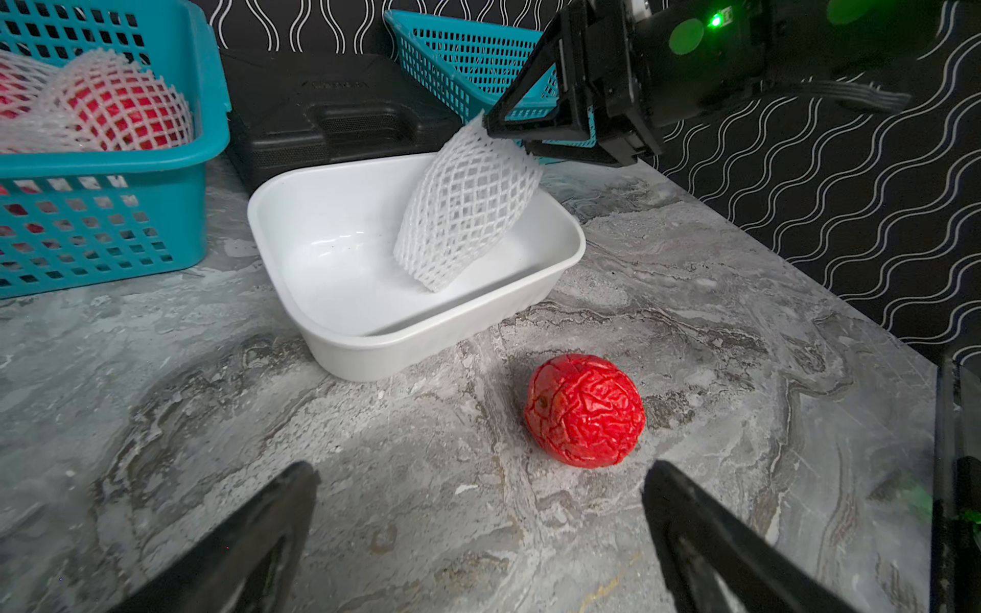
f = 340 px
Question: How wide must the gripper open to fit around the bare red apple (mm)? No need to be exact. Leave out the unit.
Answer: 71

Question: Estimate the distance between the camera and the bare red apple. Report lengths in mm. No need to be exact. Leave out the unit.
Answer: 195

